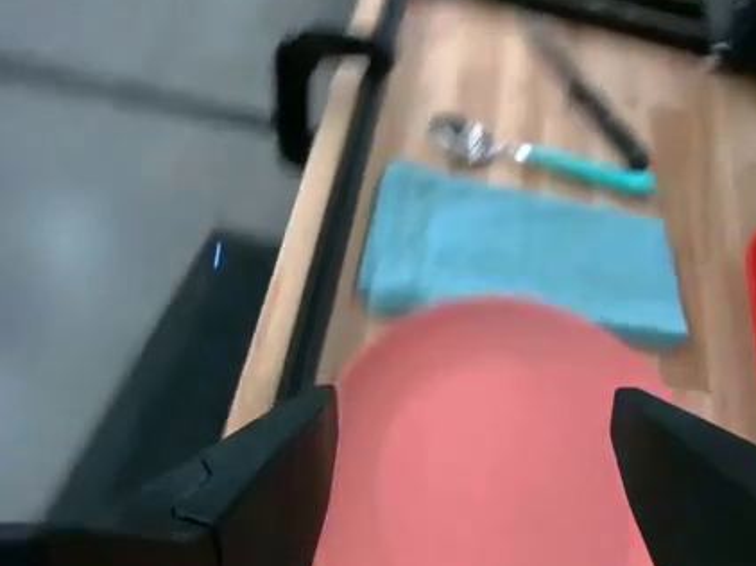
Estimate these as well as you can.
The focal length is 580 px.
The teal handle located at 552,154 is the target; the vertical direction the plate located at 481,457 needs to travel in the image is up.
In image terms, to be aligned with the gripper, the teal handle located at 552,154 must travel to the left.
